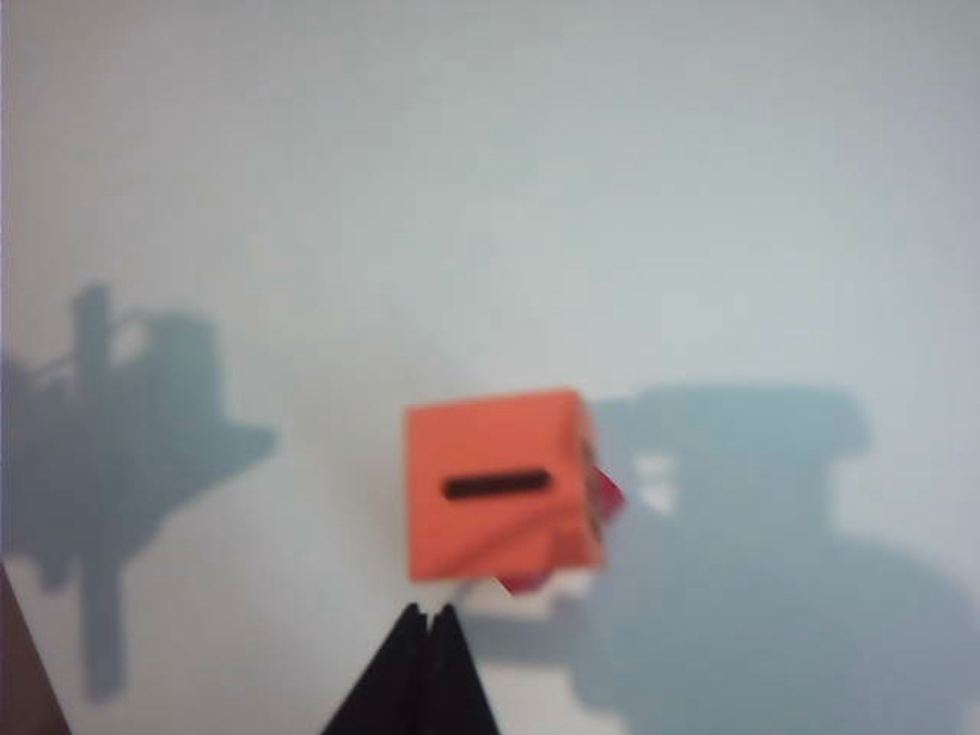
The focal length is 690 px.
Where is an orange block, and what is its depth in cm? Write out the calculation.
Location: (499, 483)
Edges: (492, 398), (508, 575)
Size in the image = √((508 − 492)² + (575 − 398)²) = 178 px
Real size ≈ 4.7 cm
Depth = focal length × real size / size in the image = 690 × 4.7 / 178 = 18.2 cm
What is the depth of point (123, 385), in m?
0.349
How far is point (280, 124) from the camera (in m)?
0.373
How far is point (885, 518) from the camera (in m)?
0.251
